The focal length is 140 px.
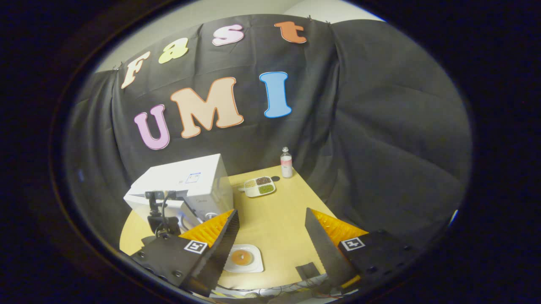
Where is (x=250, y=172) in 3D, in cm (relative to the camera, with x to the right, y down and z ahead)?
(-13.0, 12.1, 86.2)

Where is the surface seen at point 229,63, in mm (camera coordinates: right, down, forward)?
(-229, -573, 545)

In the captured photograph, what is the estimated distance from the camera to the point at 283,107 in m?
0.730

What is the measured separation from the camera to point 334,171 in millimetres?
942

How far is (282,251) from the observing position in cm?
34.3

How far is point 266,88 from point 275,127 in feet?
0.888

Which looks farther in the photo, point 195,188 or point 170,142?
point 170,142

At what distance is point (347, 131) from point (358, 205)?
604 mm

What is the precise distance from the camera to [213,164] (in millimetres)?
497

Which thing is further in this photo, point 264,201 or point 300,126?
point 300,126

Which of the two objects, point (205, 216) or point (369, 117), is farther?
point (369, 117)

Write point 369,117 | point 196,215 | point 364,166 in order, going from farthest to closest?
point 364,166
point 369,117
point 196,215

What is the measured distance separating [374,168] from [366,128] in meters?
0.269

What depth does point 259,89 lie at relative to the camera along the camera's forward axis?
2.134ft

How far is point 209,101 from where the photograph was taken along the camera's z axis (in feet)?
1.991

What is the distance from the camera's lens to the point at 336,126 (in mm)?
839

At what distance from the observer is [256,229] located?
455 millimetres

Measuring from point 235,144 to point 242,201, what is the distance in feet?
1.193

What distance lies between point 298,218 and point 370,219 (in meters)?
0.631

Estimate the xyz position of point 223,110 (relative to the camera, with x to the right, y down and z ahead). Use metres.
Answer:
(-0.254, -0.272, 0.652)

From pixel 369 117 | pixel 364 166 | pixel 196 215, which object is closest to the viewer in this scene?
pixel 196 215

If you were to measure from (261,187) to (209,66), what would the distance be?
0.825 meters

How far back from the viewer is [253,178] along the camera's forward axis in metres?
0.794
